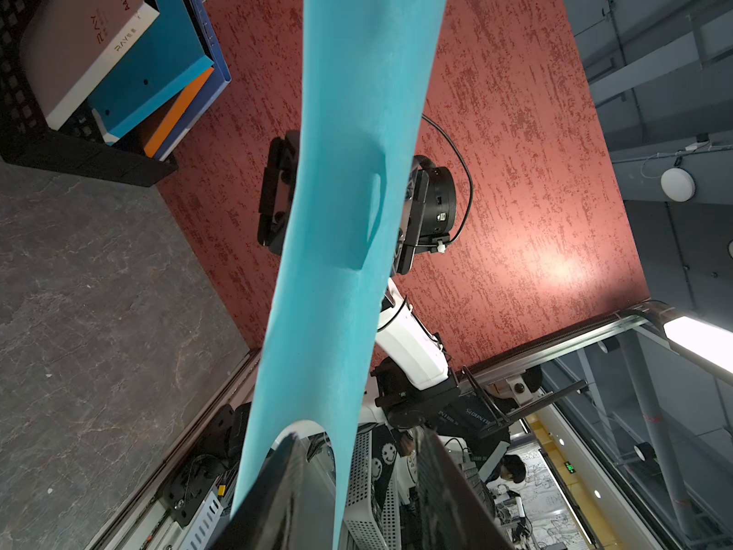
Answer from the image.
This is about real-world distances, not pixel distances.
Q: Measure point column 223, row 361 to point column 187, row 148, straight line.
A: Roughly 48 centimeters in a straight line.
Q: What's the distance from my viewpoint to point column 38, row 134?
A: Close to 42 centimeters.
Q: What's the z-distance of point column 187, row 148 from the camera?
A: Depth: 73 centimeters.
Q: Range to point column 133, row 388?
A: Close to 48 centimeters.
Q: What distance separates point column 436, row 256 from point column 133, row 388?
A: That's roughly 64 centimeters.
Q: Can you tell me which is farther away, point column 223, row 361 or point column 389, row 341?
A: Point column 223, row 361, it's more distant.
